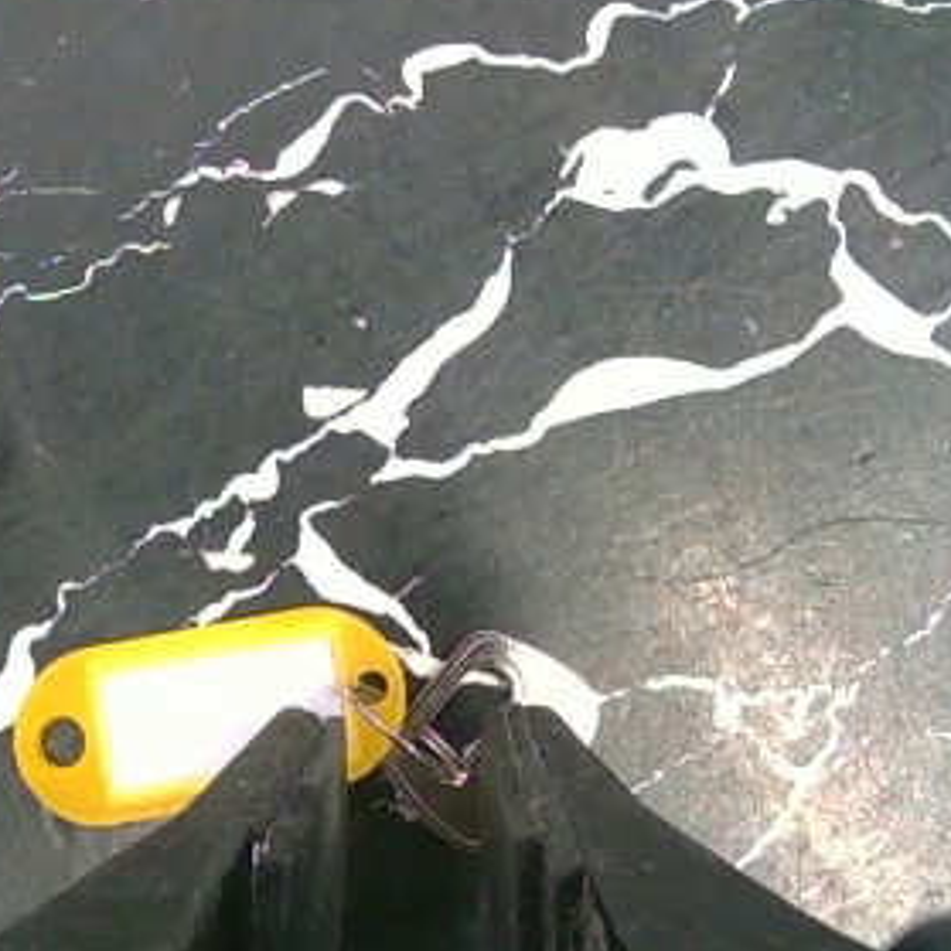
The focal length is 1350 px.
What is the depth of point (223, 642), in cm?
16.4
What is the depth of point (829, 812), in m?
0.162
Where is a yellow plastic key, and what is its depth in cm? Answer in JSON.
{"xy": [134, 720], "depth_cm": 16.4}
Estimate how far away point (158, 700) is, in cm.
16.4
